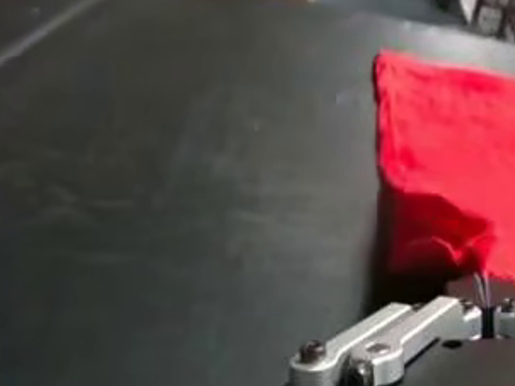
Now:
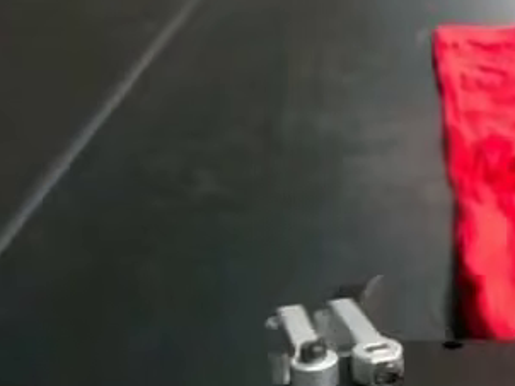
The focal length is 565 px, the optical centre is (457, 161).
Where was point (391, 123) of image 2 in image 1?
[296, 181]
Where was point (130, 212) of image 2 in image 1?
out of view
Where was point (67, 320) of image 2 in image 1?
out of view
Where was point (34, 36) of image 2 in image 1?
out of view
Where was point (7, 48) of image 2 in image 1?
out of view
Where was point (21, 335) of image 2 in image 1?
out of view
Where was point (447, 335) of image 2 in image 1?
out of view
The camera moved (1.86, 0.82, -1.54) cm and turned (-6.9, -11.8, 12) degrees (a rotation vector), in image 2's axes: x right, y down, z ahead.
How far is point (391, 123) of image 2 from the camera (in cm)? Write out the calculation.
In image 1: (296, 181)
Lens distortion: small
Without the rotation = (296, 181) rotated by (6.9, 11.8, -12) degrees = (416, 134)
Shift in x = 416 - 391 = 25 px
Pixels from centre = 416 - 457 = -41 px
Depth = (focal length × move right - pixels from centre × move ahead) / shift = (565 × 1.86 - (-41) × (-1.54)) / 25 = (1050.9 - 63.14) / 25 = 987.76 / 25 = 39.5 cm
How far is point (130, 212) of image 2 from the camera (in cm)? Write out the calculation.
In image 1: out of view, so can't triangulate
Depth ≈ 34.1 cm
